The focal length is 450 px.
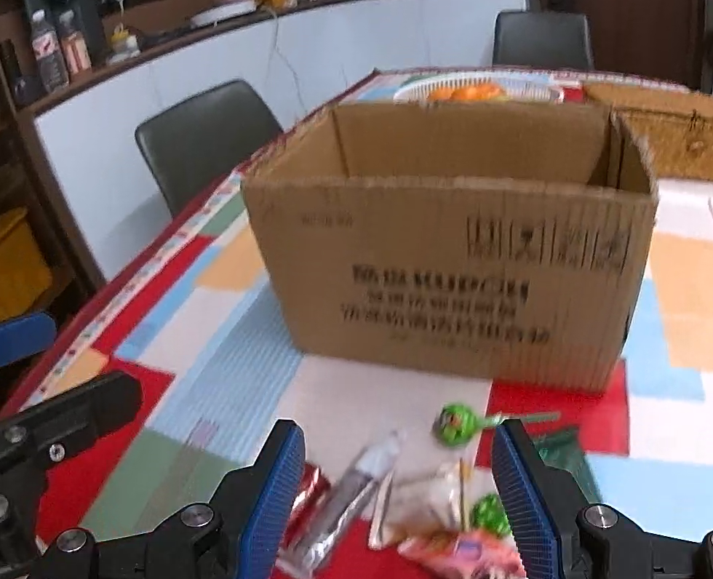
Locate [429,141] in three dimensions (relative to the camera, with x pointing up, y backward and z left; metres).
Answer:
(0.119, -0.342, -0.057)

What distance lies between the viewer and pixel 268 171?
0.285 metres

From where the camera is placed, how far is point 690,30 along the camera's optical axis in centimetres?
156.0

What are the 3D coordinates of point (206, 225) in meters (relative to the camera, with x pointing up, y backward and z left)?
(0.086, -0.569, 0.200)

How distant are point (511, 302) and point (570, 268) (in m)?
0.041

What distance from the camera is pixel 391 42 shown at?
1.875 m

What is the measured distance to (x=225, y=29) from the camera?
127.4 cm

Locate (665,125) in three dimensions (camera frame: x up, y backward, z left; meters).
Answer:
(0.210, -0.432, -0.375)

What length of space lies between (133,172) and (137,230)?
0.158 metres

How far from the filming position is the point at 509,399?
0.908 feet

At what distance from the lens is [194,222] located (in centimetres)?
58.0

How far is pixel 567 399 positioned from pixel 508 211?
144mm

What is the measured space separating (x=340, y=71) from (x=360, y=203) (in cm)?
201.7

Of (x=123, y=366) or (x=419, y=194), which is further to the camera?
(x=123, y=366)

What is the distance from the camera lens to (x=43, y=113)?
0.787 metres

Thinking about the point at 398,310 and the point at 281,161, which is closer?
the point at 398,310

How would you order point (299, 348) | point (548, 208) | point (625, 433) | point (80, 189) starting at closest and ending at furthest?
point (548, 208) < point (625, 433) < point (299, 348) < point (80, 189)

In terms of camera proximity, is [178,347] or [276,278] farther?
[178,347]

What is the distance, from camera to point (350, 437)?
0.281m

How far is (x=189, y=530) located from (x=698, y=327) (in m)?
0.371

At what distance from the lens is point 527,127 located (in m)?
0.304

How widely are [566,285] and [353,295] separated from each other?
5.05 inches

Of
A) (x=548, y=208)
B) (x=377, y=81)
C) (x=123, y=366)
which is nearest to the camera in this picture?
(x=548, y=208)
